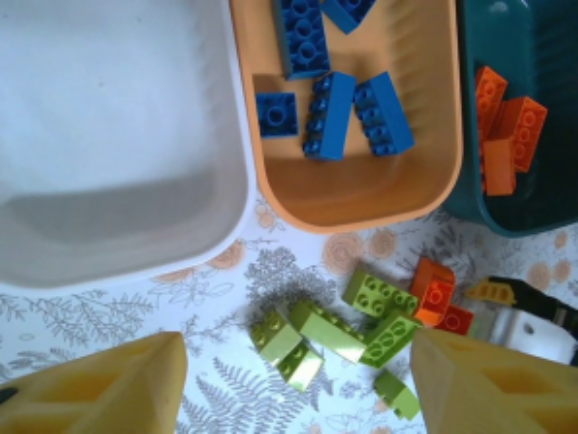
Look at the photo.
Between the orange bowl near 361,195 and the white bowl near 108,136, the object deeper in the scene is the orange bowl.
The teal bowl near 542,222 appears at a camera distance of 13 inches.
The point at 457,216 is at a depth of 13 inches.
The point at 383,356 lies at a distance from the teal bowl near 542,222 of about 8 inches.
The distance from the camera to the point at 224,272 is 11 inches.
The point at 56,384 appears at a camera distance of 3 inches.
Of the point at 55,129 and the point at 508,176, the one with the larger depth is the point at 508,176.
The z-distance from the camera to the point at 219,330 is 11 inches.
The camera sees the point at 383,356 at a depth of 13 inches.
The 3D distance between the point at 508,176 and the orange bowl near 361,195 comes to 5 inches.
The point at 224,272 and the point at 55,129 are 6 inches apart.
